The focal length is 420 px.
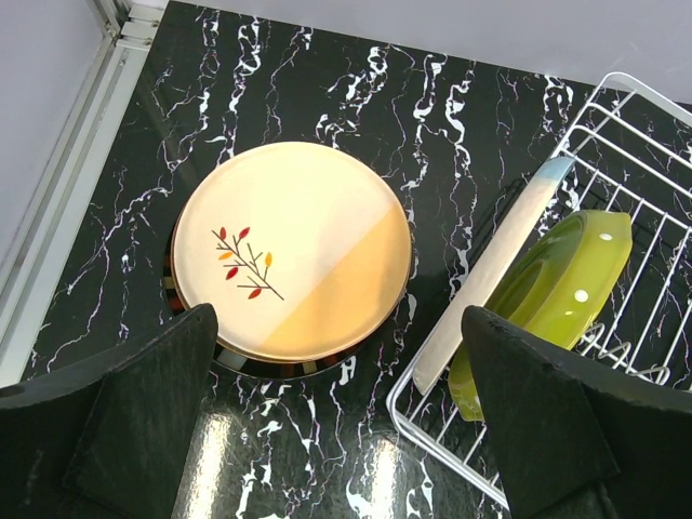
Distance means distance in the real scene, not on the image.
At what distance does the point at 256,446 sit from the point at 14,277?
29.1 centimetres

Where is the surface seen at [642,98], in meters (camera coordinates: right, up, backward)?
(0.392, 0.219, -0.553)

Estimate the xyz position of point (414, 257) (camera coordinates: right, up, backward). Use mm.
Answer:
(71, 6, -448)

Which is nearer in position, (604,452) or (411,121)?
(604,452)

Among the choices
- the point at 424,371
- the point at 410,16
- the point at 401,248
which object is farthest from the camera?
the point at 410,16

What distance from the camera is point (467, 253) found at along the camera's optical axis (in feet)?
1.495

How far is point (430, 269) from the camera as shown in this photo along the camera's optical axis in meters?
0.446

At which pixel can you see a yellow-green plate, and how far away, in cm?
(553, 291), 25.1 cm

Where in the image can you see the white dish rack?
(610, 81)

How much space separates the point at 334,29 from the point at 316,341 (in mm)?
406

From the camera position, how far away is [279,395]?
39.1cm

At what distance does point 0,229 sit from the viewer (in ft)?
1.412

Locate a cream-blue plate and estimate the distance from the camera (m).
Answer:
[497, 271], 0.231 m

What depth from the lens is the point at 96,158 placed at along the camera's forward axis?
1.489ft

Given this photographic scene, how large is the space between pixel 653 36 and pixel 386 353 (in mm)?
473

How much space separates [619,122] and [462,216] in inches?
10.43

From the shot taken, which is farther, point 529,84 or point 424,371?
point 529,84

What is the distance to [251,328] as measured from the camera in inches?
13.82

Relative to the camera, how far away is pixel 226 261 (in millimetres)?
369

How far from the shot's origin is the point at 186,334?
119 mm

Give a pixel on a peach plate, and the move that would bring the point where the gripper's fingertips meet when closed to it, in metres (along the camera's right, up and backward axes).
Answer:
[291, 249], offset (-0.048, 0.032, -0.228)
